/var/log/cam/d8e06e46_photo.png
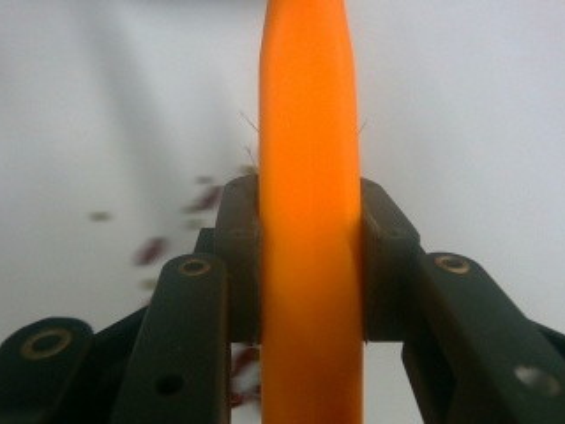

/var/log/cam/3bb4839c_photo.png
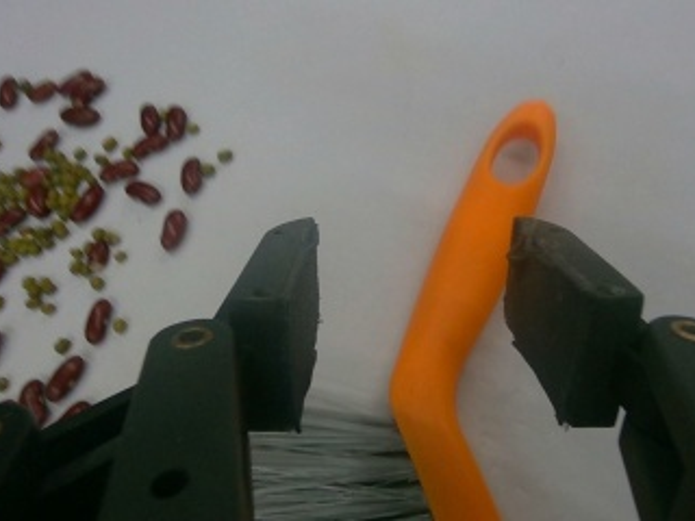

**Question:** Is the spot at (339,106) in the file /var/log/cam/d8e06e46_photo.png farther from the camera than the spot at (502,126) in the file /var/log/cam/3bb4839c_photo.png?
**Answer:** no

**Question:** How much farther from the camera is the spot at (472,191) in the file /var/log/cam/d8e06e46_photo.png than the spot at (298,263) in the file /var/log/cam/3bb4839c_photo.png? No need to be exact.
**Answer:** 0.15 m

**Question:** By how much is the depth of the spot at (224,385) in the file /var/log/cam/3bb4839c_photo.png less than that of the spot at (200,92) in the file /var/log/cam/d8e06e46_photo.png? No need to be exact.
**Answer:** 0.14 m

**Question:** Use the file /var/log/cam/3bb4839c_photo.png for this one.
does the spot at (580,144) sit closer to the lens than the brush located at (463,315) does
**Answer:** no

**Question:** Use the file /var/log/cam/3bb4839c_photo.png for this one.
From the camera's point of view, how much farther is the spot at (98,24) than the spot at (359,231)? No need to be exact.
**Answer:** approximately 0.07 m

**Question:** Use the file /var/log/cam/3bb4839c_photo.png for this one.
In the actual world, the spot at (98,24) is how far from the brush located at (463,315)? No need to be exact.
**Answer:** approximately 0.23 m

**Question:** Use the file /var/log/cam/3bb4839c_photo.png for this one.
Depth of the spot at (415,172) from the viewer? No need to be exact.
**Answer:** approximately 0.18 m

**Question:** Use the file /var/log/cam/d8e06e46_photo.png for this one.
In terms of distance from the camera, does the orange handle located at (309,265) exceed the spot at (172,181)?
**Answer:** no

